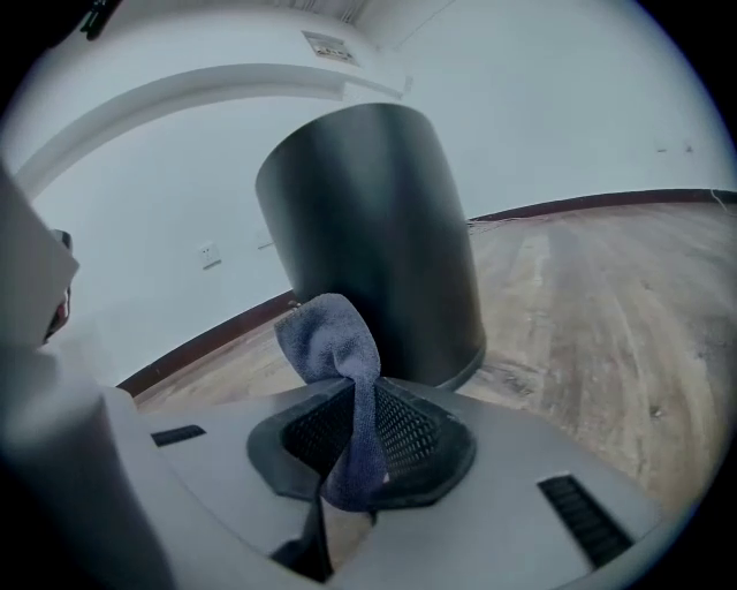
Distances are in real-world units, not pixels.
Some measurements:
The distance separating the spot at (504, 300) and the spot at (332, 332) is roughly 29 centimeters.
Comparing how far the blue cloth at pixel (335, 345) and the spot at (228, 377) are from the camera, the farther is the spot at (228, 377).
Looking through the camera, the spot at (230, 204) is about 64 centimeters away.
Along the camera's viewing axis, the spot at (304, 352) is 11 centimeters out.
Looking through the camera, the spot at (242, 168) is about 65 centimeters away.
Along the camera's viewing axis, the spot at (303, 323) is 11 centimeters out.
